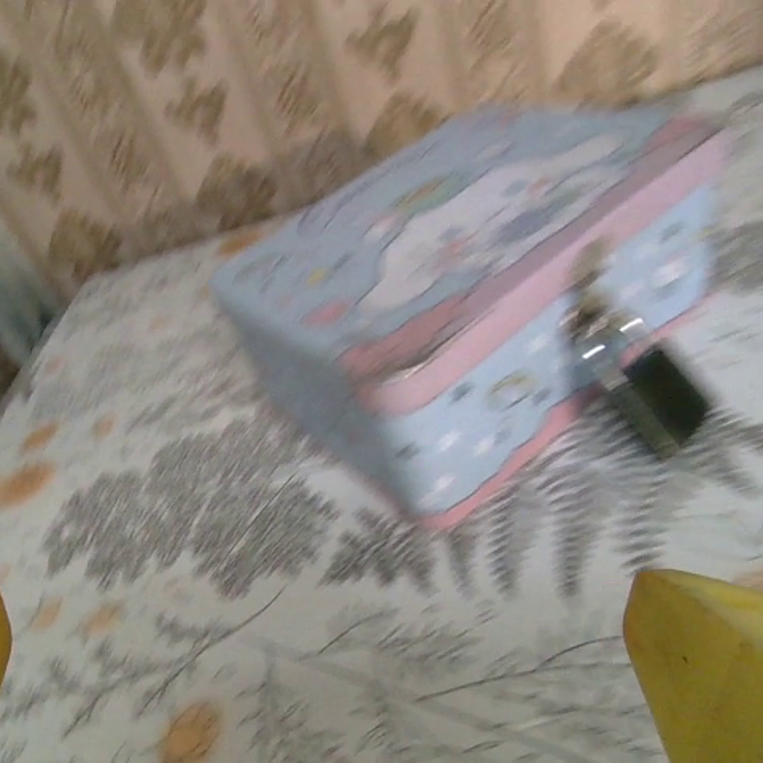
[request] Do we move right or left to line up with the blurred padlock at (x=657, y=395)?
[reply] right
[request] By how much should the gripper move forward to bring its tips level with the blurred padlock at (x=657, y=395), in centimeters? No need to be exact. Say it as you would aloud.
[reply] twelve centimetres
